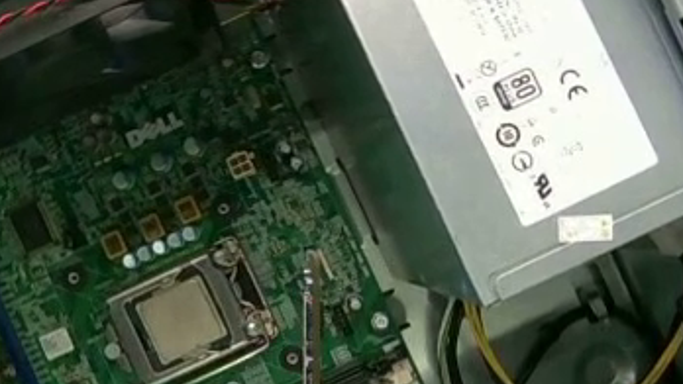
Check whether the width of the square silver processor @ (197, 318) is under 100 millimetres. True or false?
True
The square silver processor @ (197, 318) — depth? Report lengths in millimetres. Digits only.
350
